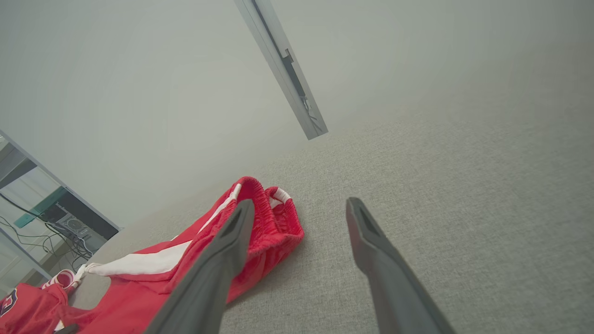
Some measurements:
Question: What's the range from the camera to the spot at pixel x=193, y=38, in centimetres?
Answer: That's 58 centimetres.

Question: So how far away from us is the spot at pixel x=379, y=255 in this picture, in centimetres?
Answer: Close to 7 centimetres.

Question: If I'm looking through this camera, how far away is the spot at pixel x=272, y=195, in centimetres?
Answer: Around 25 centimetres.

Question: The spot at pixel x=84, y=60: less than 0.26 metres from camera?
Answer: No

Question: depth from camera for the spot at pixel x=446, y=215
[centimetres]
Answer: 17 centimetres.

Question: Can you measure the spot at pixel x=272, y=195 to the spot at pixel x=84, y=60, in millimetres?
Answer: Around 777 millimetres, point to point.

